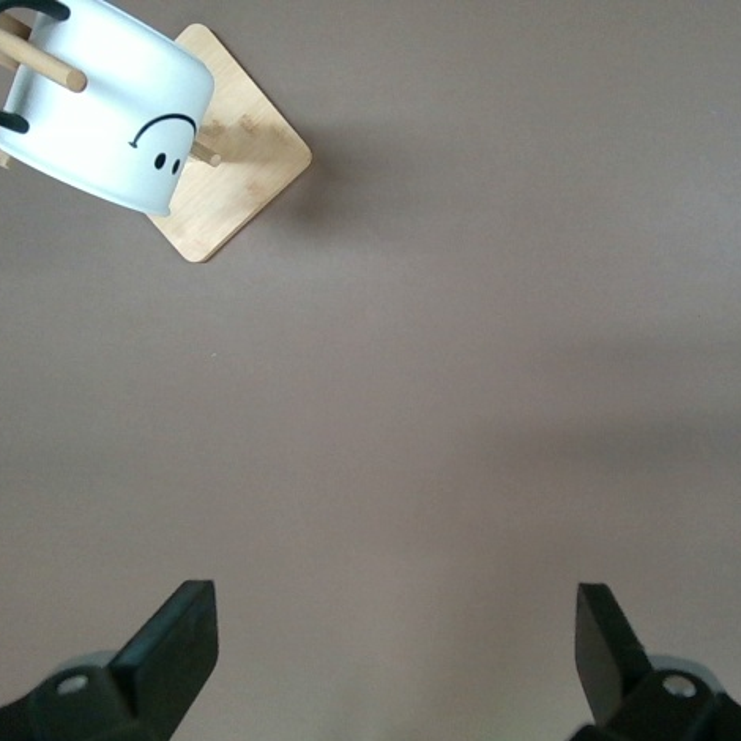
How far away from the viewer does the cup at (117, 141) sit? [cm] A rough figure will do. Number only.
31
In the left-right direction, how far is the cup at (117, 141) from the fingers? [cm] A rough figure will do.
left: 15
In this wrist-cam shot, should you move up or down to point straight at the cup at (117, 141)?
up
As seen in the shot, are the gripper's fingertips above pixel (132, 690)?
yes
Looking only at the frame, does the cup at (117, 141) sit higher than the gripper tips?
yes
